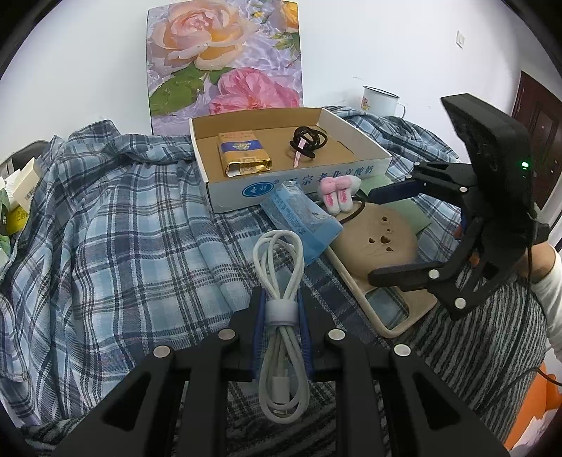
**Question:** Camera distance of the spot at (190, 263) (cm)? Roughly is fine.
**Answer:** 17 centimeters.

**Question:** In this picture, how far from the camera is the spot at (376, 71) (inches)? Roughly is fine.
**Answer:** 19 inches.

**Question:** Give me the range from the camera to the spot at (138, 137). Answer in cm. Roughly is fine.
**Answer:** 24 centimeters.

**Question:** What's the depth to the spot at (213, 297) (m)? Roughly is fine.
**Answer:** 0.15 meters.

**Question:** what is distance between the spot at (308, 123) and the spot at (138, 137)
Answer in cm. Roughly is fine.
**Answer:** 29 centimeters.

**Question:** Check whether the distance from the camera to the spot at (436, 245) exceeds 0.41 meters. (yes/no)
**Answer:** No.

